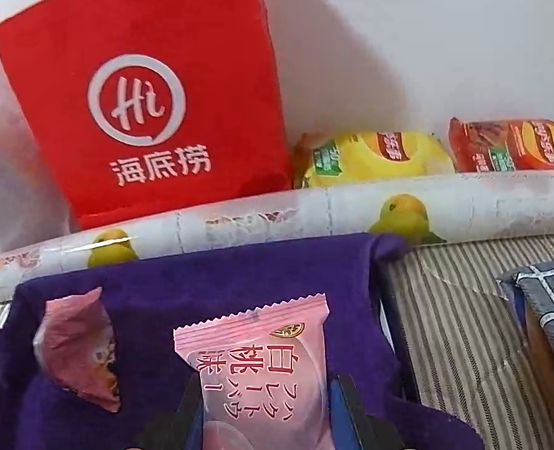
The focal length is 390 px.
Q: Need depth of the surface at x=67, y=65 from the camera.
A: Around 0.267 meters.
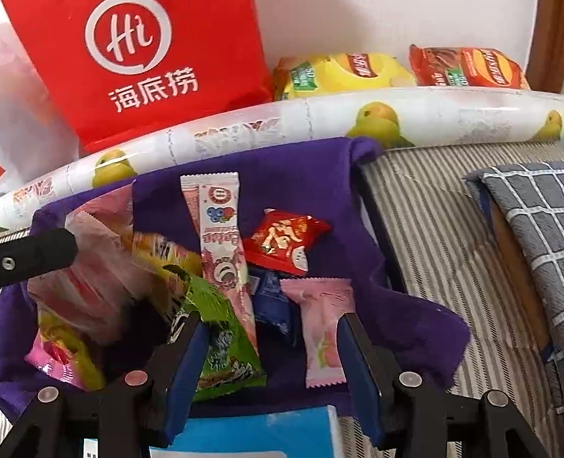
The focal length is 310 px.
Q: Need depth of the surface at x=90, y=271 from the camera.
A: Around 0.174 meters.
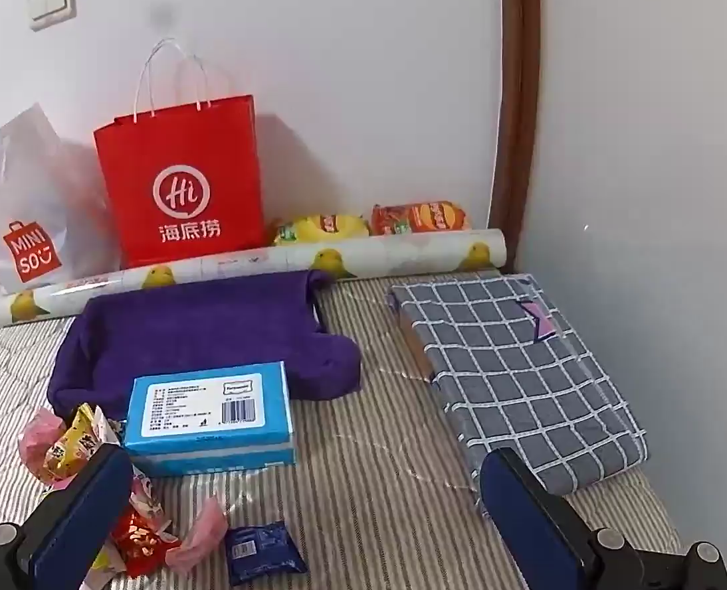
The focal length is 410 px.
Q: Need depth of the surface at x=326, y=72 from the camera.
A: Around 0.614 meters.
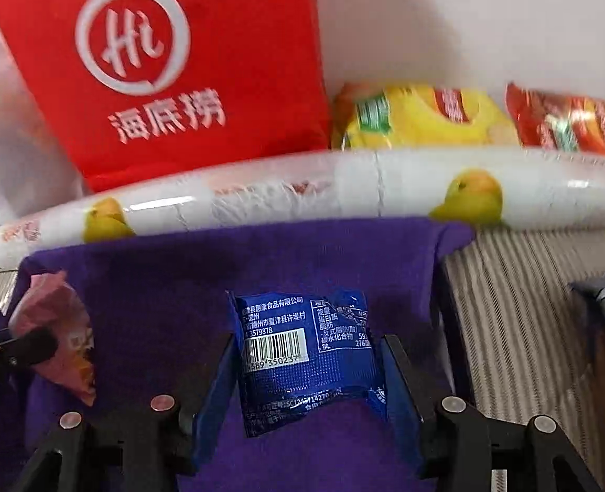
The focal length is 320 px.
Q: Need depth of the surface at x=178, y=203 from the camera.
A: Around 0.193 meters.
